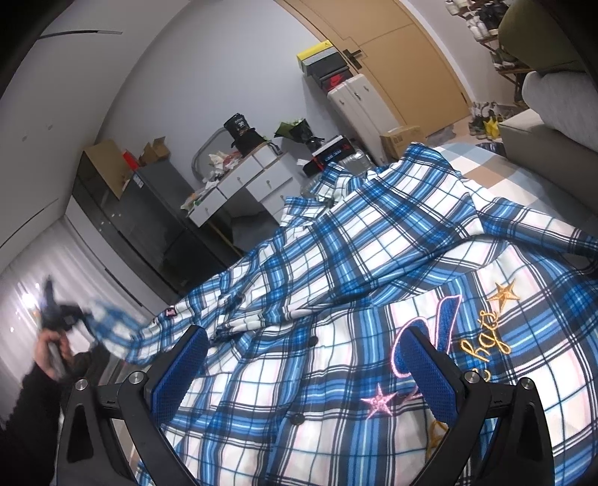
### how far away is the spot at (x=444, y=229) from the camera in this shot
20.3 centimeters

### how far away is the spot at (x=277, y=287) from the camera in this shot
35.1 centimeters

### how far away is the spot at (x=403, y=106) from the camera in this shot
150.3 centimeters

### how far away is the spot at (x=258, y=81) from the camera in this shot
150.3 centimeters

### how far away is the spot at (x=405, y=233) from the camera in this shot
24.0 centimeters

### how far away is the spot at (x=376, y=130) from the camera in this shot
124.5 centimeters

